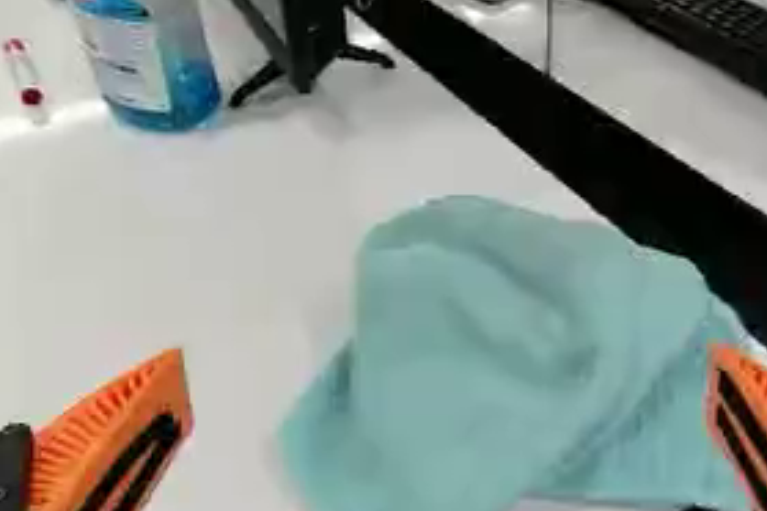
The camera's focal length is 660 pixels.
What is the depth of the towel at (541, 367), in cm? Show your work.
True size ≈ 23.0 cm
Opposite edges: (281, 440), (729, 316)
Size in the image = √((729 - 281)² + (440 - 316)²) = 465 px
Distance = focal length × true size / size in the image = 660 × 23.0 / 465 = 32.6 cm
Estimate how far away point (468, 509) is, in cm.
28.1
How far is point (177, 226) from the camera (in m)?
0.44
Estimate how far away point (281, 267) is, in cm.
41.3
